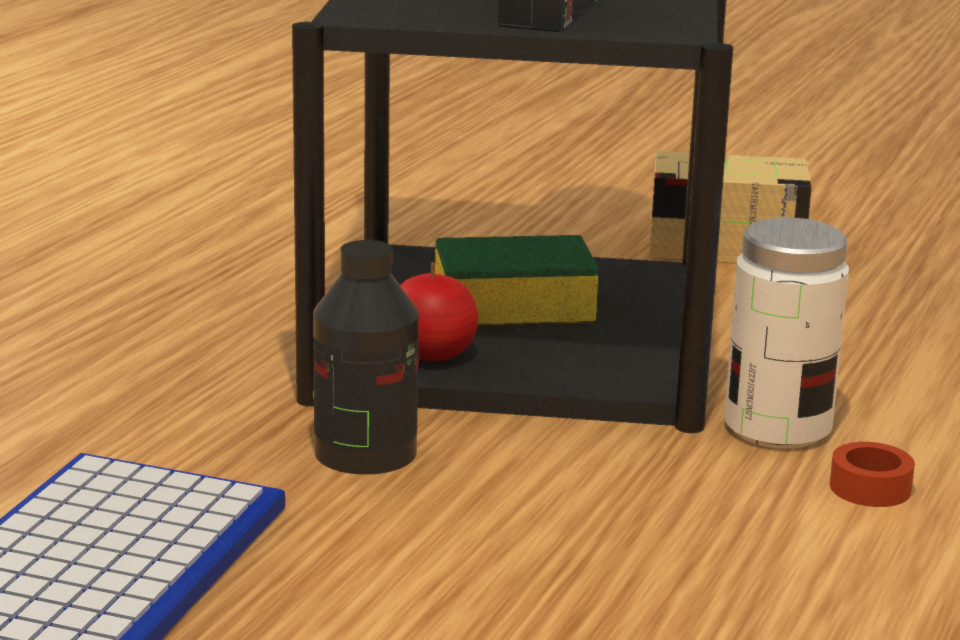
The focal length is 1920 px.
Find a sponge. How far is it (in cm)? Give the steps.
Location: (523, 277)
Edges: (460, 281), (597, 278)
Size in the image = sqrt((597 - 460)**2 + (281 - 278)**2) = 137 px
True size ~ 9.4 cm
Depth = focal length * true size / size in the image = 1920 * 9.4 / 137 = 131.7 cm
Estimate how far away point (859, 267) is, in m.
1.48
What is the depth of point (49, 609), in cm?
94.7
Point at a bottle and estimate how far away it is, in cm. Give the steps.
Location: (365, 366)
Edges: (365, 240), (365, 474)
Size in the image = 474 - 240 = 234 px
True size ~ 13.7 cm
Depth = focal length * true size / size in the image = 1920 * 13.7 / 234 = 112.4 cm
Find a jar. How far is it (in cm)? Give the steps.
Location: (786, 332)
Edges: (774, 447), (797, 218)
Size in the image = sqrt((797 - 774)**2 + (447 - 218)**2) = 230 px
True size ~ 14.0 cm
Depth = focal length * true size / size in the image = 1920 * 14.0 / 230 = 116.9 cm
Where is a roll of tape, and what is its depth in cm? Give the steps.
Location: (872, 474)
Edges: (831, 469), (912, 478)
Size in the image = sqrt((912 - 831)**2 + (478 - 469)**2) = 81 px
True size ~ 4.6 cm
Depth = focal length * true size / size in the image = 1920 * 4.6 / 81 = 109.0 cm
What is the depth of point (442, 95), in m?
1.90
